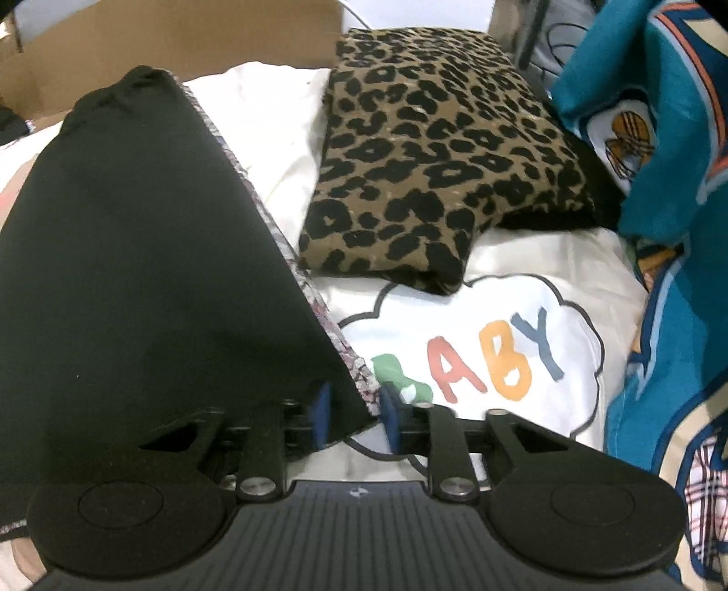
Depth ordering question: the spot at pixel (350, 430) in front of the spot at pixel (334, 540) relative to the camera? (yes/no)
no
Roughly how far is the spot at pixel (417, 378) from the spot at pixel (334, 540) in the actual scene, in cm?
From the spot at pixel (417, 378) to the spot at pixel (334, 540) it is 13.9 centimeters.
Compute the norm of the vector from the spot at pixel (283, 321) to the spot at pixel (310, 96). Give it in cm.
The distance from the spot at pixel (283, 321) to the spot at pixel (310, 96) is 28.5 centimeters.
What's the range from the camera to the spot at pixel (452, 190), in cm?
Seen from the camera, the spot at pixel (452, 190) lies at a depth of 18.3 centimeters.
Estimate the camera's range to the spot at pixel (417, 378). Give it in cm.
The camera is separated from the spot at pixel (417, 378) by 17.7 centimeters.
